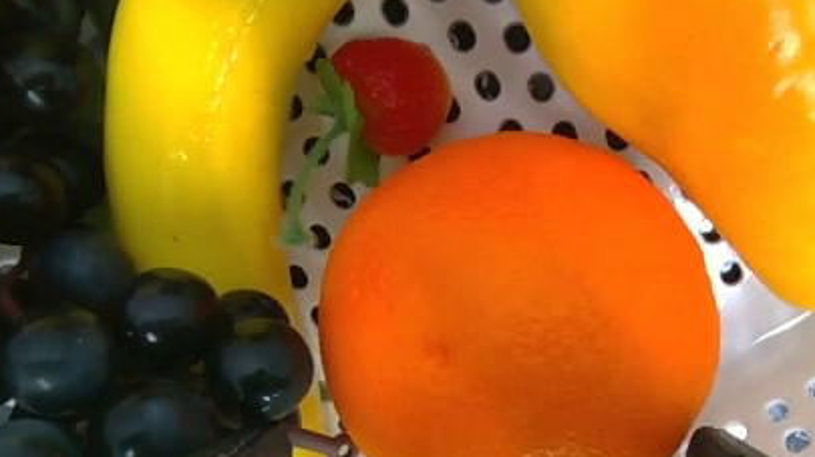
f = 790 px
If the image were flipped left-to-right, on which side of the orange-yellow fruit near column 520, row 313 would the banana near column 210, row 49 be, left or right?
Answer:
Right.
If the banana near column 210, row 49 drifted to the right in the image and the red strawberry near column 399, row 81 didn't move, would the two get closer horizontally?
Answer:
Yes.
